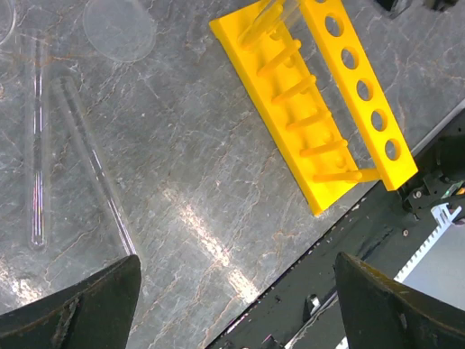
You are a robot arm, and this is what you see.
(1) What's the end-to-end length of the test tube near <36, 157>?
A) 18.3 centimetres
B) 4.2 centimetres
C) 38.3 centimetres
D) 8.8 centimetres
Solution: A)
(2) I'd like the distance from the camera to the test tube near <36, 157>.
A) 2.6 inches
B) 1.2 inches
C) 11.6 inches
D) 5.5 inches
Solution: C)
